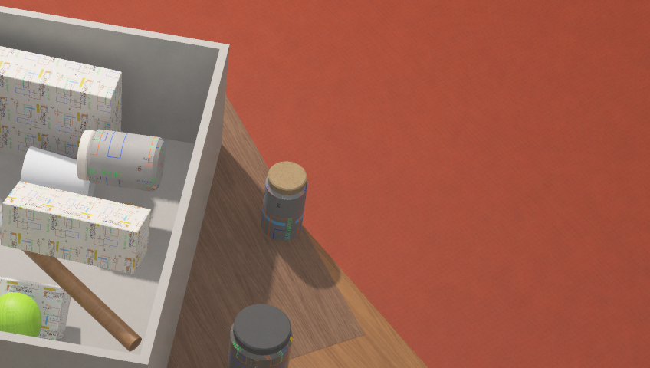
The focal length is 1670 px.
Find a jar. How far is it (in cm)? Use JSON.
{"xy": [121, 159], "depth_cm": 243.9}
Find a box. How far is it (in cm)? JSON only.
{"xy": [75, 227], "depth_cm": 226.8}
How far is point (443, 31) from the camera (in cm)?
385.1
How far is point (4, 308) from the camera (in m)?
2.256
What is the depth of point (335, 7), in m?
3.867
